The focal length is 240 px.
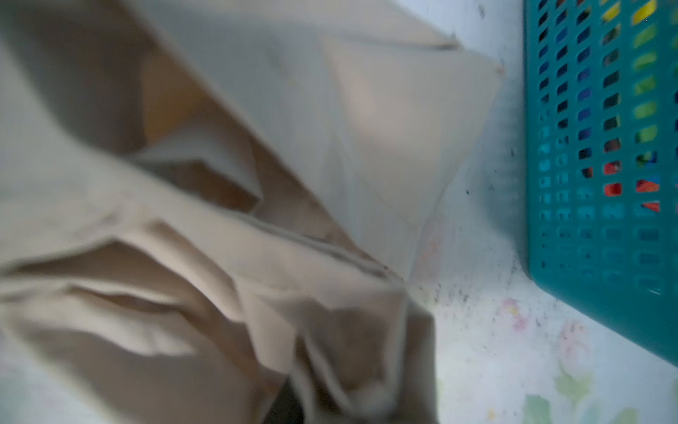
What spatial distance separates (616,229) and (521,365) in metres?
0.114

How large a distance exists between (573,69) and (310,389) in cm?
21.4

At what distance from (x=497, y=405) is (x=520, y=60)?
0.244 m

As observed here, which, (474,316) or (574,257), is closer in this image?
(574,257)

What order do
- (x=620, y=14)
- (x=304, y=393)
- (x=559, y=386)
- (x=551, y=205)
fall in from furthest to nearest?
(x=559, y=386), (x=551, y=205), (x=620, y=14), (x=304, y=393)

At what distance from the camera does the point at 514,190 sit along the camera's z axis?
0.182 meters

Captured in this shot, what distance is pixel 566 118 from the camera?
150 millimetres

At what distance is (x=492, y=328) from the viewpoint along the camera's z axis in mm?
175

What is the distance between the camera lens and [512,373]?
177 mm

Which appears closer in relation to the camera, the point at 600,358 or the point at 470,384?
the point at 470,384

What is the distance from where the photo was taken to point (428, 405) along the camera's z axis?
66 mm

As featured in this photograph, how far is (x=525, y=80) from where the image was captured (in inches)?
7.29

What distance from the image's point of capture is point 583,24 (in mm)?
141

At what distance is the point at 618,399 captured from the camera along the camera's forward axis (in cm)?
19.6

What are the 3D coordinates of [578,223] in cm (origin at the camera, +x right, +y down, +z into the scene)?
(13.9, 0.2, 14.2)

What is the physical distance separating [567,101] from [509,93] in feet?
0.130

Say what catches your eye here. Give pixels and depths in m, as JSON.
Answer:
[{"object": "teal perforated basket", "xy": [604, 239], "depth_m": 0.128}]

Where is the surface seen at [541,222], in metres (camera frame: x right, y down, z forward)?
(0.139, 0.002, 0.168)
